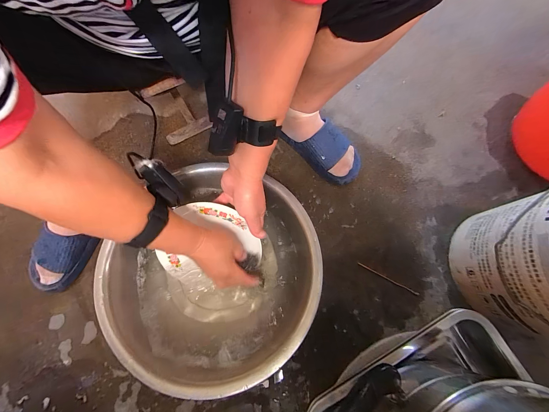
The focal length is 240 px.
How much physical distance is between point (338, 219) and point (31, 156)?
0.485m

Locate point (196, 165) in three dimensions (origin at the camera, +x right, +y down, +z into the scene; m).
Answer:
(-0.150, -0.077, 0.455)

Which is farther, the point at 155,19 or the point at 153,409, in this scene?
the point at 153,409

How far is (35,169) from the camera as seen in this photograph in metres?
0.203

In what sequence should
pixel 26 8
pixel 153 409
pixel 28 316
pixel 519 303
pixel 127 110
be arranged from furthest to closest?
pixel 127 110 > pixel 28 316 > pixel 153 409 > pixel 519 303 > pixel 26 8

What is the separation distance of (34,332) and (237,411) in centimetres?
42.9

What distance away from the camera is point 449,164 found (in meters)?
0.561

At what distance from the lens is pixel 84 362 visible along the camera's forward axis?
0.462 metres

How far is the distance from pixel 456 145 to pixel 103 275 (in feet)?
2.584

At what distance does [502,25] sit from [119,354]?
1358mm

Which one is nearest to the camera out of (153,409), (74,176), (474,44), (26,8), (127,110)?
(26,8)

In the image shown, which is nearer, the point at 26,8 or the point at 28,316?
the point at 26,8

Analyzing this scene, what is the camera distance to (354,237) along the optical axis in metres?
0.516

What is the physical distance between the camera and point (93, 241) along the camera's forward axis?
1.664 feet

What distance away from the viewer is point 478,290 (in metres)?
0.423

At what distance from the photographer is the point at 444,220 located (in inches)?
20.35

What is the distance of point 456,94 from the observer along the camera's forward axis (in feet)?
2.071

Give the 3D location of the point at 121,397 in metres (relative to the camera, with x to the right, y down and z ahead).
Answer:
(-0.285, 0.357, 0.445)

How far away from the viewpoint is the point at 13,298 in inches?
19.75

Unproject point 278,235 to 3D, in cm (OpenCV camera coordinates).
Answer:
(0.9, 5.9, 48.6)

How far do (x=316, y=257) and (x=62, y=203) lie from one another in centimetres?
34.5

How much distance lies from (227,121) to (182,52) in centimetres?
10.1
